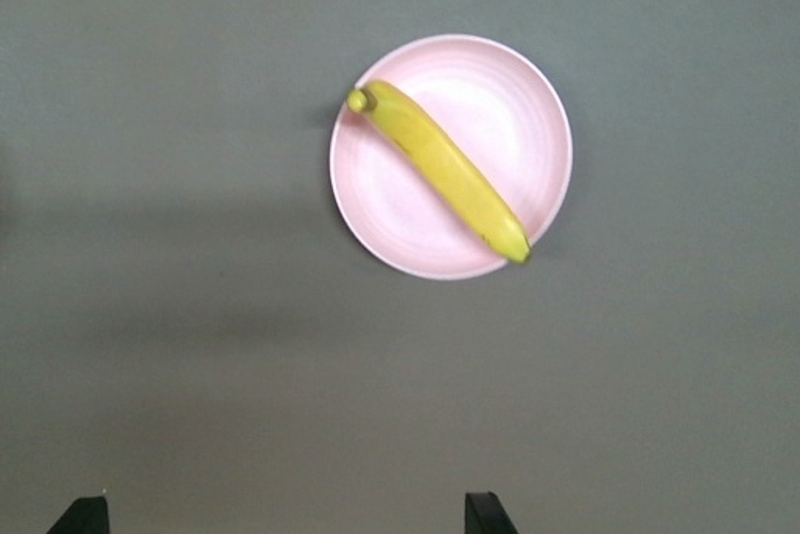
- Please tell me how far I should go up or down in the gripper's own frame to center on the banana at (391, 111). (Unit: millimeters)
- Up by 158 millimeters
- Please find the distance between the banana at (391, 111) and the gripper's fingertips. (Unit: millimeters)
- 367 millimeters
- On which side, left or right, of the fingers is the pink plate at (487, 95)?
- Right
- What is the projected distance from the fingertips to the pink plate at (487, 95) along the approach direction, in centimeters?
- 35.2 centimeters
